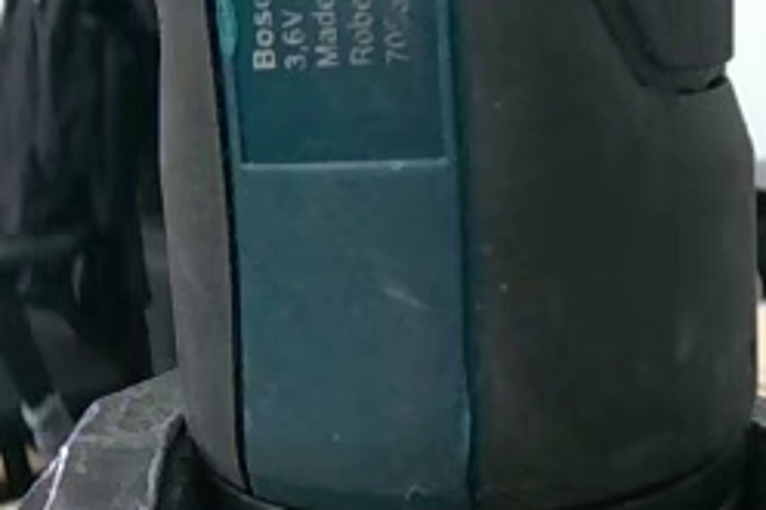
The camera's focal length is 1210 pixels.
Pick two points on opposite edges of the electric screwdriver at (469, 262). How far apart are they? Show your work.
Physical size ≈ 3.6 cm
Opposite edges: (174, 276), (750, 249)
Size in pixels = √((750 − 174)² + (276 − 249)²) = 577 px
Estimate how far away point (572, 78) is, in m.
0.066
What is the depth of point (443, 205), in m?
0.067
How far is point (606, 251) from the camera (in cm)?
6.8
